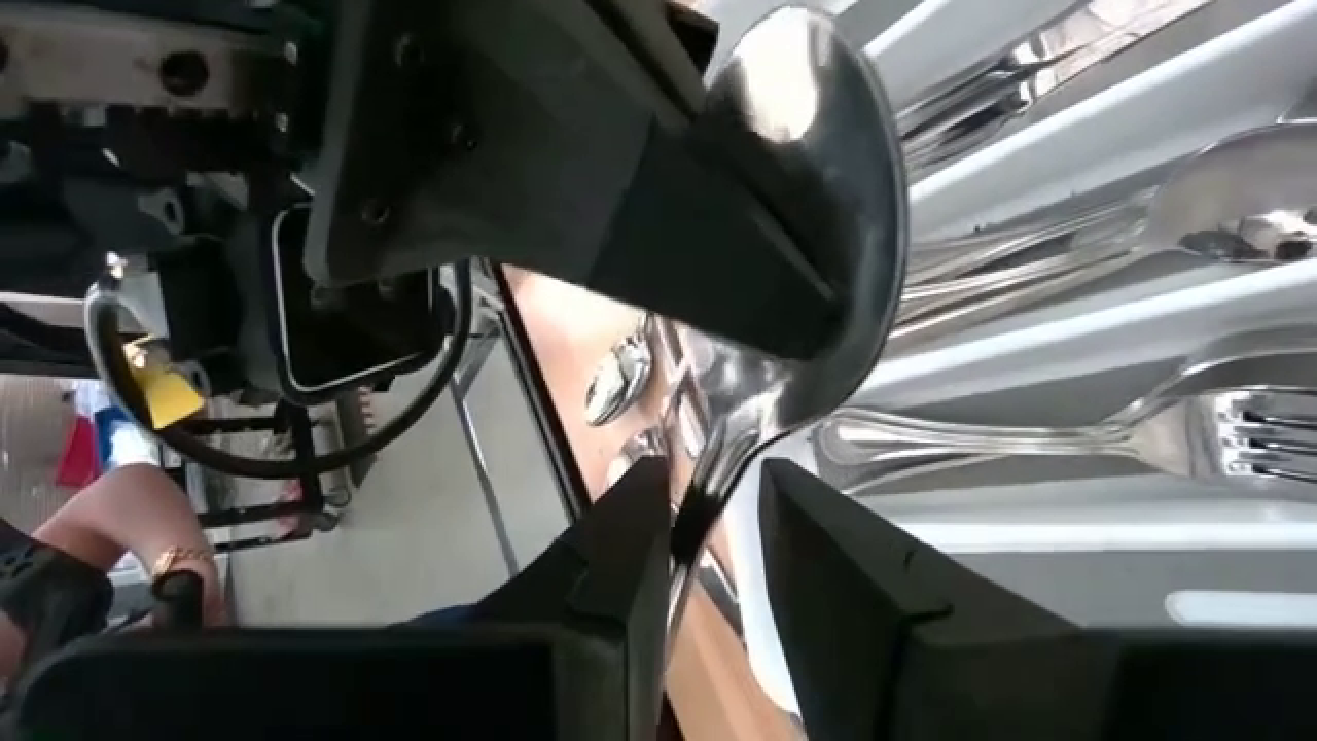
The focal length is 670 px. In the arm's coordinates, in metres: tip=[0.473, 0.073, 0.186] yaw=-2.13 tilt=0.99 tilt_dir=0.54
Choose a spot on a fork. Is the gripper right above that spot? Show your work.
Fork: pixel (1227, 435)
Going straight down, the gripper lands at: (720, 486)
Gap right in the image ≈ 0.027 m
Gap up in the image ≈ 0.004 m
Image right, in the arm's axes = (cos(yaw), sin(yaw)) = (cos(-2.13), sin(-2.13)) = (-0.531, -0.848)
Image up, in the arm's axes = (-sin(yaw), cos(yaw)) = (0.848, -0.531)
Move = gap right * image right + gap up * image up = 0.027 * (-0.531, -0.848) + 0.004 * (0.848, -0.531) = (-0.011, -0.025) m
New position = tip + move = (0.473, 0.073) + (-0.011, -0.025) = (0.462, 0.048) m
Distance to move = sqrt((-0.011)^2 + (-0.025)^2) = 0.027 m
Lined up (within 0.02 m)? 0.027 >= 0.02, so no
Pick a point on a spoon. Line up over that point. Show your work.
Spoon: pixel (620, 379)
Going straight down, the gripper lands at: (720, 486)
Gap right in the image ≈ -0.251 m
Gap up in the image ≈ 0.024 m
Image right, in the arm's axes = (cos(yaw), sin(yaw)) = (cos(-2.13), sin(-2.13)) = (-0.531, -0.848)
Image up, in the arm's axes = (-sin(yaw), cos(yaw)) = (0.848, -0.531)
Move = gap right * image right + gap up * image up = -0.251 * (-0.531, -0.848) + 0.024 * (0.848, -0.531) = (0.154, 0.200) m
New position = tip + move = (0.473, 0.073) + (0.154, 0.200) = (0.627, 0.273) m
Distance to move = sqrt(0.154^2 + 0.200^2) = 0.252 m
Lined up before the move (within 0.02 m)? 0.252 >= 0.02, so no
